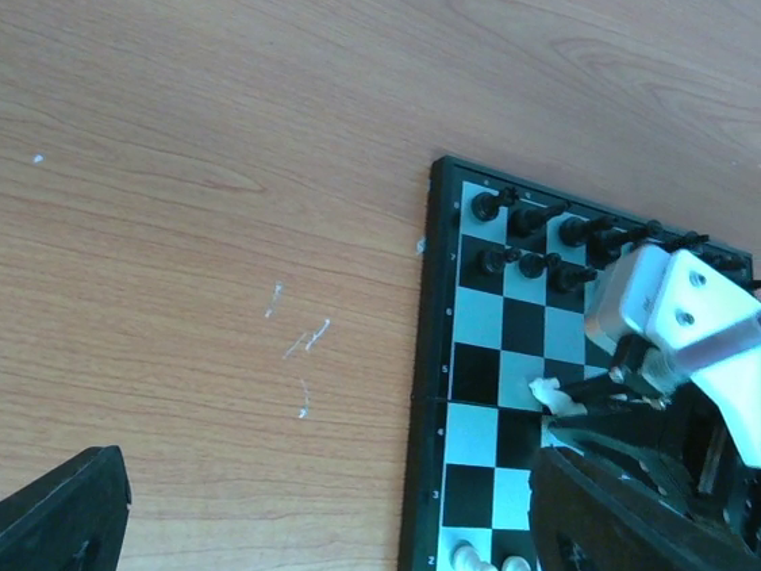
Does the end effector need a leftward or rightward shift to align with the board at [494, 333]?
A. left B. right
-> B
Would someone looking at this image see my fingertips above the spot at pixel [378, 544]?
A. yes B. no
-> A
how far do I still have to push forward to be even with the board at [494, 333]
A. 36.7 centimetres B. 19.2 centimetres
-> B
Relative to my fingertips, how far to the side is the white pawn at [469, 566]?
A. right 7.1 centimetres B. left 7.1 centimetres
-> A
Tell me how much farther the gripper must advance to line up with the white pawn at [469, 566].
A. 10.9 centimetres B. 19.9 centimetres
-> A
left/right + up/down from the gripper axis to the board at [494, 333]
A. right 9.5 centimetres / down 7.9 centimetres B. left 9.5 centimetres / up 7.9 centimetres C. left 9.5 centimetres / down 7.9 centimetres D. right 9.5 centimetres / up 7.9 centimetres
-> A
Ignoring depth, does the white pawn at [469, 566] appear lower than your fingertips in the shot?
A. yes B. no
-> A
